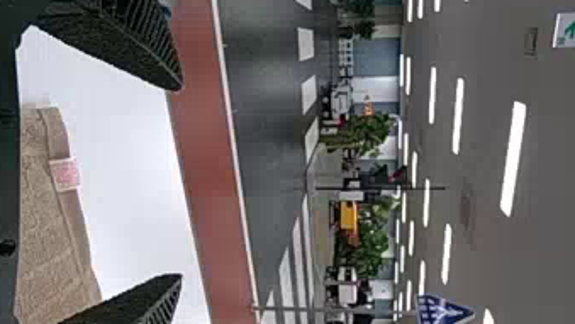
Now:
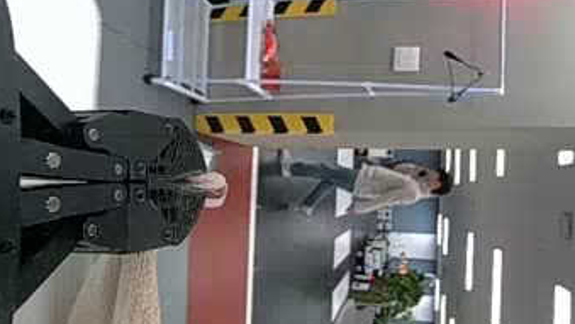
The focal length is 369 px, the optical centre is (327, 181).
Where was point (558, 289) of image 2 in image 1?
[516, 105]
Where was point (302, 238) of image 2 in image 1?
[271, 82]
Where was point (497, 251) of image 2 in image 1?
[460, 81]
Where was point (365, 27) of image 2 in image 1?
out of view
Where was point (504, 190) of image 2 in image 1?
[471, 14]
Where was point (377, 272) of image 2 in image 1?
[344, 116]
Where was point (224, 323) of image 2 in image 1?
[214, 162]
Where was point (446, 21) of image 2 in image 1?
out of view
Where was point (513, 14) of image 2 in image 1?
out of view
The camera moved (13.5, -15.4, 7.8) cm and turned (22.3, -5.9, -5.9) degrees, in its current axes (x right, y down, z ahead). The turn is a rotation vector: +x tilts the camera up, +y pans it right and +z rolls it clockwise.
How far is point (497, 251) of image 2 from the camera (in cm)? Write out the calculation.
Same point in image 1: (460, 81)
Lens distortion: small
Corrected for the turn = (460, 81) rotated by (-22.3, 5.9, 5.9) degrees = (504, 242)
Parallax in y = 242 - 251 = -9 px, too small to triangulate
Depth: about 581.0 cm
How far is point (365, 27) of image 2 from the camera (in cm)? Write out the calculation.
Same point in image 1: out of view, so can't triangulate
Depth: about 188.2 cm
